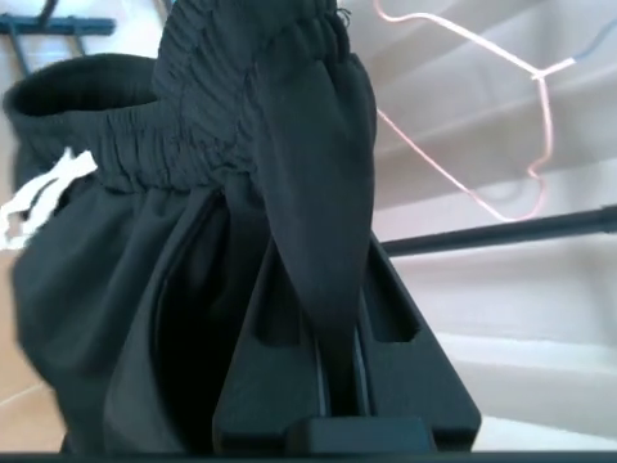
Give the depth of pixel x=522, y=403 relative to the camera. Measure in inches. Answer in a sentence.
From the viewpoint of this photo, pixel x=522, y=403 is 27.5 inches away.
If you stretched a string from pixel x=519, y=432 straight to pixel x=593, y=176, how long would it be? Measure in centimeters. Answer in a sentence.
The distance separating pixel x=519, y=432 and pixel x=593, y=176 is roughly 45.2 centimeters.
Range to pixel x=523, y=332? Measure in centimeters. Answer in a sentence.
Along the camera's viewing axis, pixel x=523, y=332 is 66.3 centimeters out.
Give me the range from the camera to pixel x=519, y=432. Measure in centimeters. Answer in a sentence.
Pixel x=519, y=432 is at a depth of 71.8 centimeters.
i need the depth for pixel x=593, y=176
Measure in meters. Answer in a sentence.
Pixel x=593, y=176 has a depth from the camera of 0.535 meters.
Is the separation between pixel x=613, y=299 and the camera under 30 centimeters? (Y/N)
N
